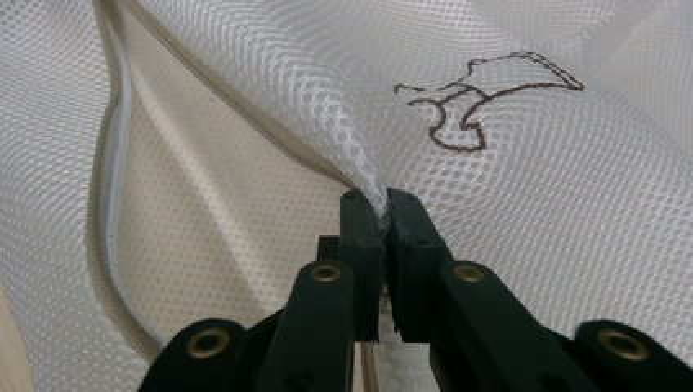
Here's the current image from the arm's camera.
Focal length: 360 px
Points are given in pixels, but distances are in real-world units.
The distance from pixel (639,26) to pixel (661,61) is 2.7cm.
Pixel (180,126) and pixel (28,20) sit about 11.5cm from each other.
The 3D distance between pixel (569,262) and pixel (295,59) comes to 14.7cm.
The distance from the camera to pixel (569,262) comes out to 16.0cm.
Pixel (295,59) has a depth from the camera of 12.0cm.
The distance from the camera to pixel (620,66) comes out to 22.5cm.
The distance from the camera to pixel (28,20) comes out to 19.7cm.
